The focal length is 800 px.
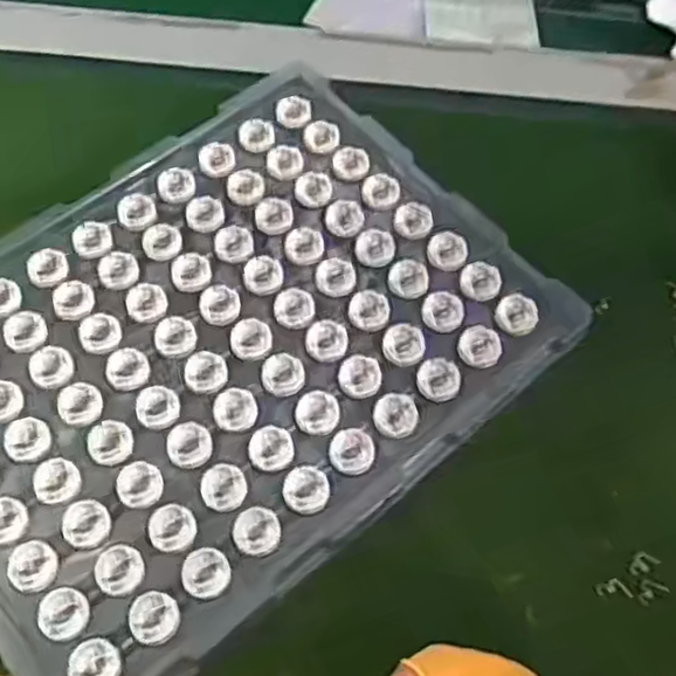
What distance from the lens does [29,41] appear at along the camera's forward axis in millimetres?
537

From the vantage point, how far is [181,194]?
48.7 centimetres

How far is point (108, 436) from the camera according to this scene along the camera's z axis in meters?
0.41

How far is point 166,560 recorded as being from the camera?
0.39 meters

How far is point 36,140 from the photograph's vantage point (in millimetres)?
499

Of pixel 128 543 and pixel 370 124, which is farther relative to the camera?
pixel 370 124

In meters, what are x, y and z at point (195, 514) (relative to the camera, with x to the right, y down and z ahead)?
(-0.071, 0.088, 0.402)

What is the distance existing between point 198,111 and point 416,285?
184 mm

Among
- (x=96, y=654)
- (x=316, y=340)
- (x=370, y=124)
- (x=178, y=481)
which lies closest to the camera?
(x=96, y=654)

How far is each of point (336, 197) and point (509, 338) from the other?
134mm

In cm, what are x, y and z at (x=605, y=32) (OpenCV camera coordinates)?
(19.1, -22.0, 58.2)

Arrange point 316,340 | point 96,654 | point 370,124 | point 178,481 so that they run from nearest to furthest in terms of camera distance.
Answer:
point 96,654, point 178,481, point 316,340, point 370,124

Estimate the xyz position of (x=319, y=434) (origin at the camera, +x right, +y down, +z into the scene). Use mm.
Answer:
(-10, 50, 426)

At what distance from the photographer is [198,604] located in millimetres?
389

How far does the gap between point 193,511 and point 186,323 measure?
4.17 inches

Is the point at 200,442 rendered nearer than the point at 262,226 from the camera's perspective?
Yes

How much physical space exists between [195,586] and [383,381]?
5.62 inches

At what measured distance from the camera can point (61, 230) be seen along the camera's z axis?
0.47m

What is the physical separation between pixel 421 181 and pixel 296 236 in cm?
9.0

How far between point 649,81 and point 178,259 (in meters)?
0.34

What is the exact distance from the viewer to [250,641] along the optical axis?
0.39m

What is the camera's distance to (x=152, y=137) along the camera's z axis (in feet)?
1.64
